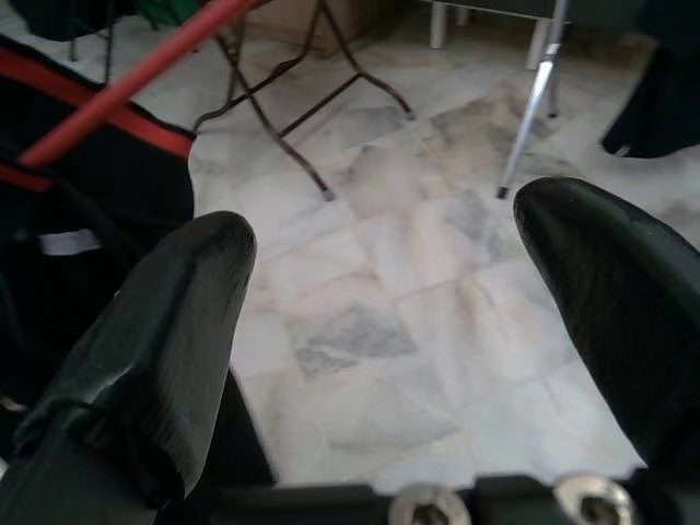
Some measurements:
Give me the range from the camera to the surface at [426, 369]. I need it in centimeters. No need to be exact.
87 cm.
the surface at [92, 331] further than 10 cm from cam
No.
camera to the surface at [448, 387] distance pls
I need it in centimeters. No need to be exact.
84 cm.
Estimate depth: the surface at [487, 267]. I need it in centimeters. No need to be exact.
101 cm.
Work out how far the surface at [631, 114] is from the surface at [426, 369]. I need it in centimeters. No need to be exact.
74 cm.
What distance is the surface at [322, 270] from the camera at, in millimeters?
1048 mm.
